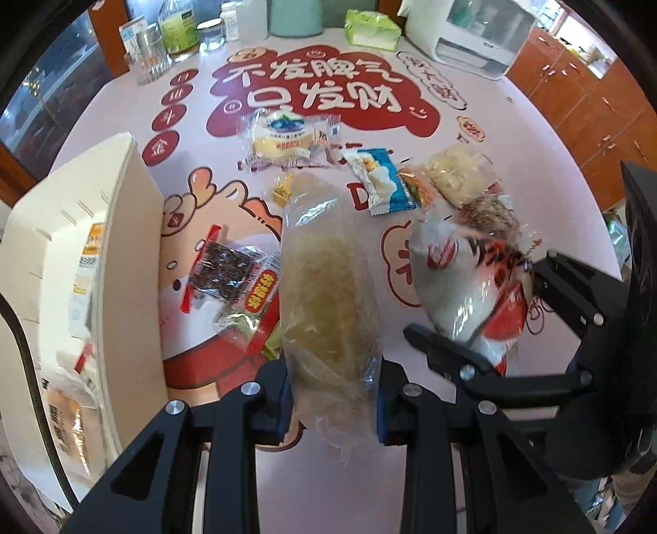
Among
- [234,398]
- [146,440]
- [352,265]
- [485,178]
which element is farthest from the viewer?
[485,178]

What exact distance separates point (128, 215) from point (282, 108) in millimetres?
219

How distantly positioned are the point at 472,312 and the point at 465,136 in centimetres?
29.9

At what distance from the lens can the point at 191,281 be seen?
0.551 ft

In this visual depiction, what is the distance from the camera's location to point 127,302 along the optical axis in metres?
0.126

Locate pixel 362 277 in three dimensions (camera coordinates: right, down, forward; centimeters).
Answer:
(1.4, -0.1, 9.7)

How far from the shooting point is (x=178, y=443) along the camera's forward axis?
49mm

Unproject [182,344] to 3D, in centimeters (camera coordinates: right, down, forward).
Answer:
(-11.6, 5.2, 17.3)

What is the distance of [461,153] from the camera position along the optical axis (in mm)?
220

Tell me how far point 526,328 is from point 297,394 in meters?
0.253

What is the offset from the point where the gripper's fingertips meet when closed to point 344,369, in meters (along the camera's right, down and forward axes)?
(0.006, -0.003, -0.045)

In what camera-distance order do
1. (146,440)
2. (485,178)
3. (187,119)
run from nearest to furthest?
(146,440)
(485,178)
(187,119)

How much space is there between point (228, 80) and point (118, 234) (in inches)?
12.15

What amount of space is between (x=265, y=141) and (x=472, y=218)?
0.680 ft

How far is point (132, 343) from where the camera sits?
0.408 ft

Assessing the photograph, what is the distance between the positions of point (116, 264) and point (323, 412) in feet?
0.479

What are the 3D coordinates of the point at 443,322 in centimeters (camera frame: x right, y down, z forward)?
(5.8, 2.2, 11.6)

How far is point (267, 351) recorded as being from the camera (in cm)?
17.3

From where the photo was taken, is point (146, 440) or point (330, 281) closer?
point (146, 440)

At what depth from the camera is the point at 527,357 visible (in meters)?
0.196

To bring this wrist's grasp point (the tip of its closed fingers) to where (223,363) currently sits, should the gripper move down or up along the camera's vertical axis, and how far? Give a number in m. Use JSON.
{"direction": "down", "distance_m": 0.030}

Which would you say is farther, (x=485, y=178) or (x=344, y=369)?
(x=485, y=178)

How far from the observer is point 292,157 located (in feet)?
0.672

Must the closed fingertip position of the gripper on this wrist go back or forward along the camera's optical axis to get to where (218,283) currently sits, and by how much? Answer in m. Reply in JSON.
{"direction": "forward", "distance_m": 0.039}

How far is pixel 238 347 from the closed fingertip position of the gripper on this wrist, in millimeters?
83

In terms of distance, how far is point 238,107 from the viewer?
0.251m

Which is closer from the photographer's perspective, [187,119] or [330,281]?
[330,281]
